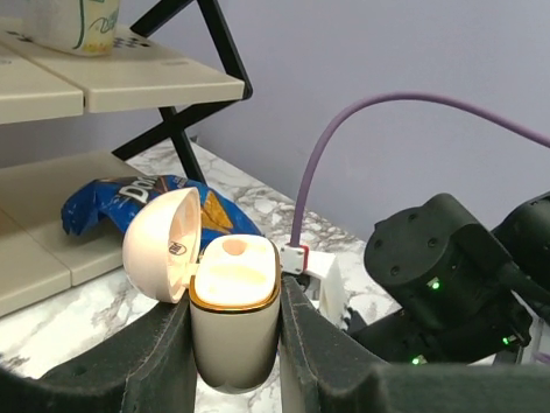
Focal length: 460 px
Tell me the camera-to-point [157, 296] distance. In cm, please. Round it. I'd estimate 11 cm.
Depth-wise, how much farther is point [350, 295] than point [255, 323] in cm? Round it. Looks like 56 cm.
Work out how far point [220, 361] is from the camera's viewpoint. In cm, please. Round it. Roughly 11 cm.
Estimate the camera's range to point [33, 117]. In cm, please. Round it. 37 cm or so.
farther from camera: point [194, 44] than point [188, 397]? yes
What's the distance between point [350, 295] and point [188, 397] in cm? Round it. Best guess: 57 cm.
